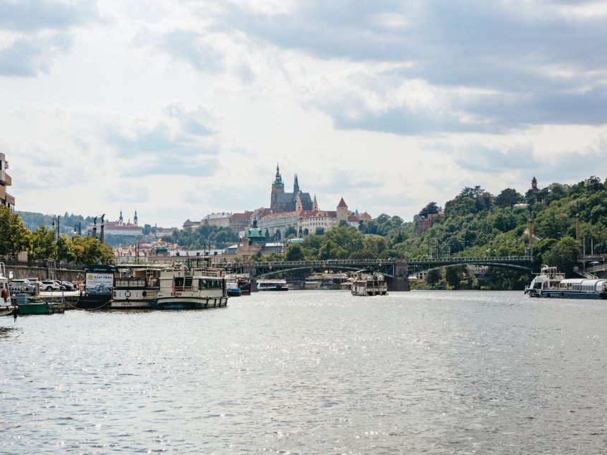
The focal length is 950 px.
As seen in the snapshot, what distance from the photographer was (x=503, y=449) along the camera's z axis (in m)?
33.3

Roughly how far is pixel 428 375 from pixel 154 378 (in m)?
14.7

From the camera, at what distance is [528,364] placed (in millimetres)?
56253

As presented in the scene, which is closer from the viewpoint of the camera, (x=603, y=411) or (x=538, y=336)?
(x=603, y=411)

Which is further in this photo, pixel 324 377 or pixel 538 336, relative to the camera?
pixel 538 336

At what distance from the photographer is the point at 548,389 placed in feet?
151

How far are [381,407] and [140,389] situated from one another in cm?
1224

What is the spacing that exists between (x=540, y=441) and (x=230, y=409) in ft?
43.6

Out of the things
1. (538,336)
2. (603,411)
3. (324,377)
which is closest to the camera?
(603,411)

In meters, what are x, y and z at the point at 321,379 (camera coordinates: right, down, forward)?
(0.94, 8.05, 49.88)

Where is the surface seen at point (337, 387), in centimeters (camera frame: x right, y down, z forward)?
(170, 797, 4720)

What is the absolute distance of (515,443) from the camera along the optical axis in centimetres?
3423

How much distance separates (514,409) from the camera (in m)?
40.6

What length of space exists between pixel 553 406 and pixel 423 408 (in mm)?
5743

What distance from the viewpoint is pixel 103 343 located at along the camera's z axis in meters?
68.7

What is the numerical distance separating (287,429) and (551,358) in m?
27.7

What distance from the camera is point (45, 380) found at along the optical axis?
4859cm

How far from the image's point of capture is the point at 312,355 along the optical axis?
62410 millimetres

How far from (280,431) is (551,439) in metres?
10.1

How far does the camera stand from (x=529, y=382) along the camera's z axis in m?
48.4

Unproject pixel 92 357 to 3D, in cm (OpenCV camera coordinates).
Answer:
(-1319, 814, 5919)

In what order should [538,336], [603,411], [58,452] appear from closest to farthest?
[58,452] < [603,411] < [538,336]

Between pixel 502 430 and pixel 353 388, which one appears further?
pixel 353 388
